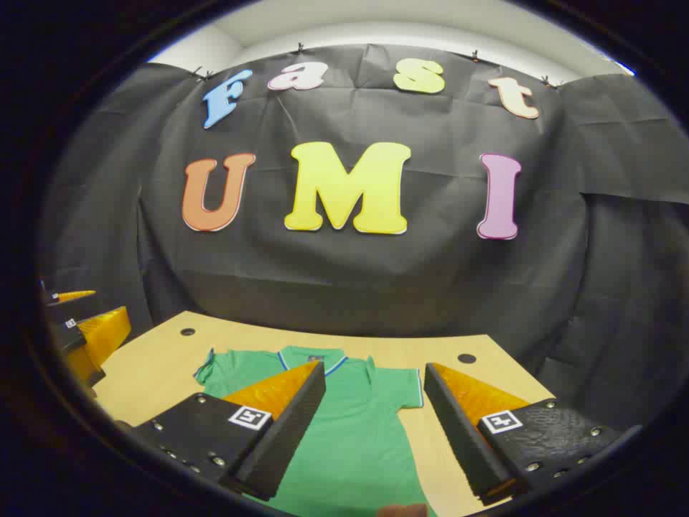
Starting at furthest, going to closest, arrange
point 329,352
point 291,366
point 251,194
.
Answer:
point 251,194, point 329,352, point 291,366

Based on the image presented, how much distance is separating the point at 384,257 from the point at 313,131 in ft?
1.677

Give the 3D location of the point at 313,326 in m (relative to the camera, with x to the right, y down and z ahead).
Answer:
(-0.104, 0.242, 0.703)

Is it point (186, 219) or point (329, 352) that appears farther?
point (186, 219)

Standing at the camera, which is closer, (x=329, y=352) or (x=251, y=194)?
(x=329, y=352)

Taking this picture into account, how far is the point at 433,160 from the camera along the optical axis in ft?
1.991

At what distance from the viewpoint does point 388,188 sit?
627 mm

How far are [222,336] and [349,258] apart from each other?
1.605ft

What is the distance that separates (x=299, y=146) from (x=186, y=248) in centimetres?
55.5

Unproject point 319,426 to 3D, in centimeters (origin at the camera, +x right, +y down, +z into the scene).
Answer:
(-6.1, 33.3, 30.5)

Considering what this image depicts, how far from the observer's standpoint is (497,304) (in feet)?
2.060

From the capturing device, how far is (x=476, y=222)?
601mm

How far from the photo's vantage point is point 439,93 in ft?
1.934

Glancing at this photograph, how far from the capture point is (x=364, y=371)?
48.5 cm

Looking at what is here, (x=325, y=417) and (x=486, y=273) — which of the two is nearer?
(x=325, y=417)

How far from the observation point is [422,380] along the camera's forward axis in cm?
44.1

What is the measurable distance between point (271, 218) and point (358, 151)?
1.134ft

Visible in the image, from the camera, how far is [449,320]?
662 millimetres

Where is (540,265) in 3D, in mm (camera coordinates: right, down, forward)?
(667, 21, 582)

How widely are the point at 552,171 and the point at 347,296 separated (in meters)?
0.908

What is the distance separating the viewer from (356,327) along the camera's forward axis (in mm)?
690

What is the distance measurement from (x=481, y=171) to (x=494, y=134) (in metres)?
0.206

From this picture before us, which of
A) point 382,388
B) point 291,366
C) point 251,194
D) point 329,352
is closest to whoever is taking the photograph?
point 382,388
